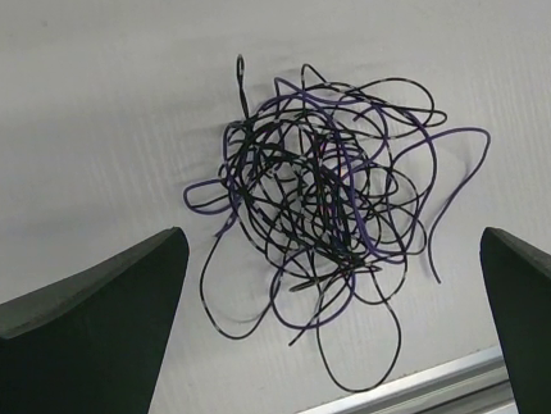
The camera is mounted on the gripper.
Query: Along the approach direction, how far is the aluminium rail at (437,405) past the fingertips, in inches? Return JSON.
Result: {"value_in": 0.2}
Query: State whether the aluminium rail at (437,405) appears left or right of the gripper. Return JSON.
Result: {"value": "right"}
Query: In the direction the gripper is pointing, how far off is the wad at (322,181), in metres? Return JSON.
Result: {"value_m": 0.080}
